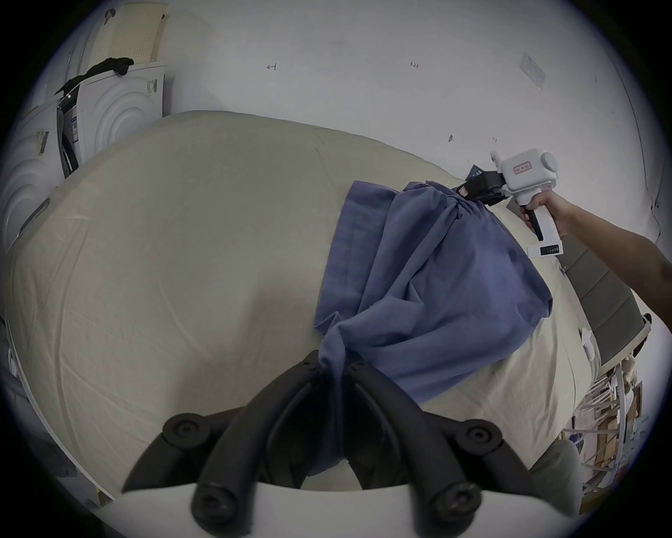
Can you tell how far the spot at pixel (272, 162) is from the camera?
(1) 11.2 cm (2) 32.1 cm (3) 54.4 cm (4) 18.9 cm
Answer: (2)
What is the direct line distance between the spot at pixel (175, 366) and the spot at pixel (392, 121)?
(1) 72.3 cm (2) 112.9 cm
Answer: (2)
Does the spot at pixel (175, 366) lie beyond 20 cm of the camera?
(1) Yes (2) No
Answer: (2)
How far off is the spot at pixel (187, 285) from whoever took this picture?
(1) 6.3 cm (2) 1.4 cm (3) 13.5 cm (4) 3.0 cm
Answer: (3)
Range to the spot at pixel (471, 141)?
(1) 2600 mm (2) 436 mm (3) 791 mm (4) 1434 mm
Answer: (3)
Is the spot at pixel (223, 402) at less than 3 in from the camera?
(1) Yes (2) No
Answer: (2)
